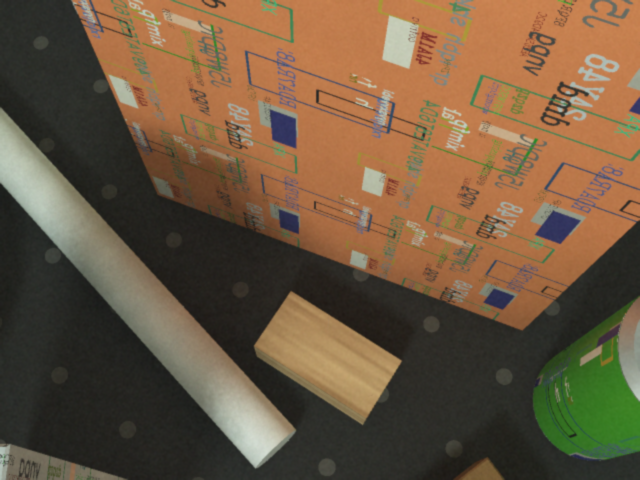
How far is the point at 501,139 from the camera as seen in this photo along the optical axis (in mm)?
276

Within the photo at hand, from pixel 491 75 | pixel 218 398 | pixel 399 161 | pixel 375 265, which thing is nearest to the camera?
pixel 491 75

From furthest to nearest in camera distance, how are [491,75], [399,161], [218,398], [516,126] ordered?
[218,398]
[399,161]
[516,126]
[491,75]

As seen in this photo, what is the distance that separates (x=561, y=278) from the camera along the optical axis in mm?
364

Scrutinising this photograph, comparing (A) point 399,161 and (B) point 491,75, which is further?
(A) point 399,161

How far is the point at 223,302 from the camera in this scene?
1.484 ft

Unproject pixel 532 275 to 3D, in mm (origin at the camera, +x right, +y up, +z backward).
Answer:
(86, -14, -373)

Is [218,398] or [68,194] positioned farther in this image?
[68,194]

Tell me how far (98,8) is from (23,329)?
0.673 feet

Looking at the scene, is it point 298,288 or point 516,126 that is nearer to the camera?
point 516,126

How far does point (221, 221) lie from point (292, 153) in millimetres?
125

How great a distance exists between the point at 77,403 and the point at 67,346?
1.11 inches

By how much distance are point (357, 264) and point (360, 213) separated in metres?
0.07

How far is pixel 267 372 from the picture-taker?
44.2 centimetres

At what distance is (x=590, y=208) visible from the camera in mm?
297

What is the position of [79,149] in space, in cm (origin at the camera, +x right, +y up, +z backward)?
(-12.5, 4.7, -47.6)

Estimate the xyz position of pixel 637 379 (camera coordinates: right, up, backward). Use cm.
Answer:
(10.7, -4.7, -31.0)

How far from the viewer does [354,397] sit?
41.3 cm

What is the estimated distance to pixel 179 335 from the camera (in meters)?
0.42

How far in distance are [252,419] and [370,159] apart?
145 mm

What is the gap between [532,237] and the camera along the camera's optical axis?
337 mm

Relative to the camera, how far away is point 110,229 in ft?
1.46

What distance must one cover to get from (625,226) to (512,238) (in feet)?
0.17
